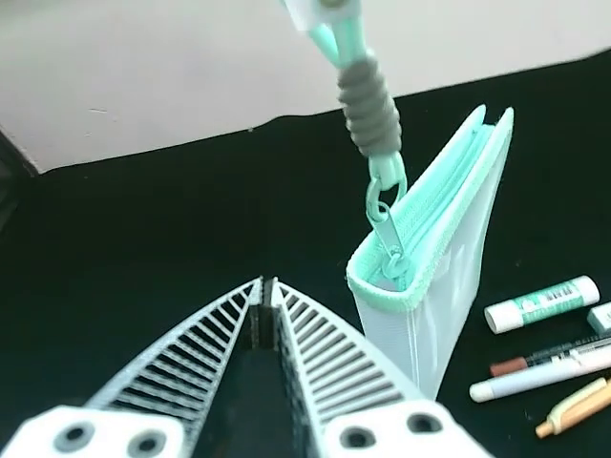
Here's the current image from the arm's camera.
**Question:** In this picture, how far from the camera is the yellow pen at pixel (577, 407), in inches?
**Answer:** Close to 11.2 in.

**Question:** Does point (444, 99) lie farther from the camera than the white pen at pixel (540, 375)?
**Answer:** yes

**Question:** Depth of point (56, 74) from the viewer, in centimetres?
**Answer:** I'd estimate 50.9 cm.

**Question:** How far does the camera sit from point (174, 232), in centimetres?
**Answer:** The depth is 48.7 cm.

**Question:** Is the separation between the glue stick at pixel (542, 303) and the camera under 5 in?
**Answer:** no

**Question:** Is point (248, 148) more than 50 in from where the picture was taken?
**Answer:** no

